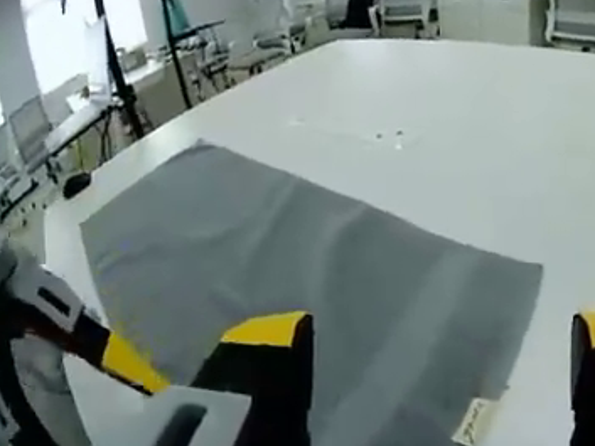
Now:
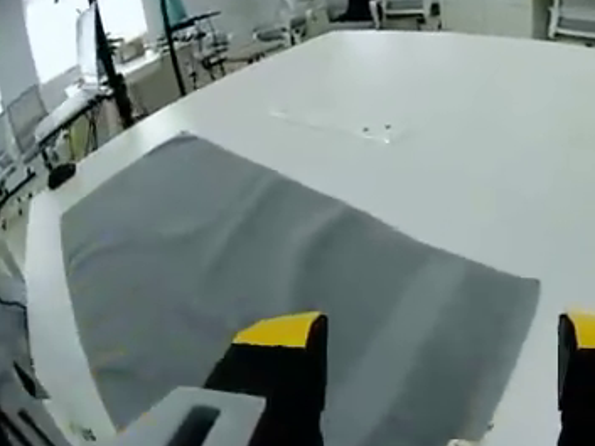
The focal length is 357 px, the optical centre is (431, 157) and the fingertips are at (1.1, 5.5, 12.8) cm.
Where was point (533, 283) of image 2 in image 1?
[536, 267]
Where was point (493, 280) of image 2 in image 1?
[501, 265]
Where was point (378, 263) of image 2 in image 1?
[400, 255]
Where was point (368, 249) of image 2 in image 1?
[390, 244]
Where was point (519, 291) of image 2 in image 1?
[524, 274]
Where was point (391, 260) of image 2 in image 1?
[412, 251]
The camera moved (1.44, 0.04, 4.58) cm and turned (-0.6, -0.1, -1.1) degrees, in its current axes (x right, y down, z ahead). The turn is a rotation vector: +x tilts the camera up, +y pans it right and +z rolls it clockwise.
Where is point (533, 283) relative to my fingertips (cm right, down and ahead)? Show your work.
Match in image 1: (536, 267)
Lens distortion: large, but it mostly cancels out here
Corrected for the turn = (536, 267) rotated by (0.6, 0.1, 1.1) degrees = (534, 265)
Parallax in y = 265 - 283 = -18 px
Pixels from centre = 265 - 157 = 108 px
Depth = (focal length · move down - pixels from centre · move ahead) / parallax = (357 · 0.04 - 108 · 4.58) / (-18) = (14.28 - 494.64) / (-18) = -480.36 / (-18) = 26.7 cm
Right of the camera ≈ 8.2 cm
Down from the camera ≈ 10.2 cm
Offset = (right, down, depth) - fingertips = (8.2, 10.2, 26.7) - (1.1, 5.5, 12.8) = (7.1, 4.7, 13.9) cm
Between the fingers? no
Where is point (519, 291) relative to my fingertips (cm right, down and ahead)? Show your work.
Match in image 1: (524, 274)
Lens distortion: too large to triangulate
Estimated depth ≈ 26.5 cm
Right of the camera ≈ 7.0 cm
Down from the camera ≈ 10.7 cm
Offset = (right, down, depth) - fingertips = (7.0, 10.7, 26.5) - (1.1, 5.5, 12.8) = (5.9, 5.2, 13.7) cm
Between the fingers? no
